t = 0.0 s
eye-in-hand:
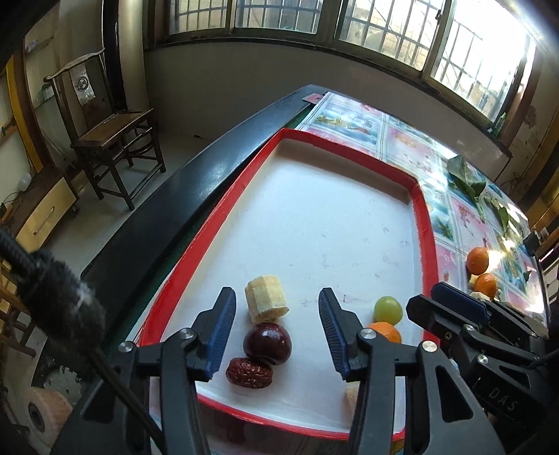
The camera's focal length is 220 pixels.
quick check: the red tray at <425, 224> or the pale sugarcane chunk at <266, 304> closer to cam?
pale sugarcane chunk
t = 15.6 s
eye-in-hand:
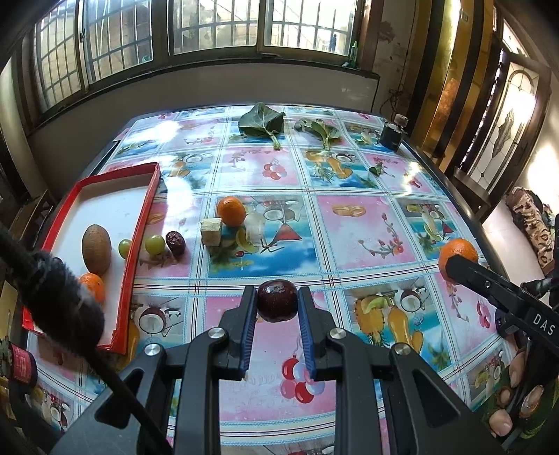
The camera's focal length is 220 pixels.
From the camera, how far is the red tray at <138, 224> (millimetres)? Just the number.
215
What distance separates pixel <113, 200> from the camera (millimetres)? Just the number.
276
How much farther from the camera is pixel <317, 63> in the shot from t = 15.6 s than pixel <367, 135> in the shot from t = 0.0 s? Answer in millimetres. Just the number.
581
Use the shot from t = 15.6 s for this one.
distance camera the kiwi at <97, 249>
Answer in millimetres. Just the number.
180
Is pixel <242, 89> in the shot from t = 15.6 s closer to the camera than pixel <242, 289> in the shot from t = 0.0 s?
no
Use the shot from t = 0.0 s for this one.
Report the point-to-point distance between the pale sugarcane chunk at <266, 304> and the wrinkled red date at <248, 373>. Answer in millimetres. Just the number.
44
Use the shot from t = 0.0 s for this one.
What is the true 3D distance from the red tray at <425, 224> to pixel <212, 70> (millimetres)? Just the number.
1464
